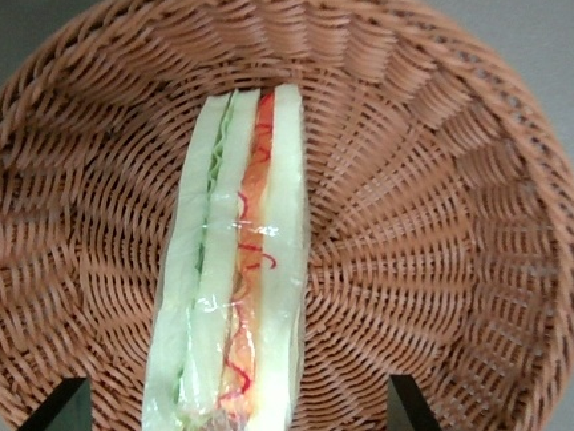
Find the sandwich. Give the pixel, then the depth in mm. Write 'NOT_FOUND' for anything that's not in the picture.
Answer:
(x=237, y=280), 184 mm
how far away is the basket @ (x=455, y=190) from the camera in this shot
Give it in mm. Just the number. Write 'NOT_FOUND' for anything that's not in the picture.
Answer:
257
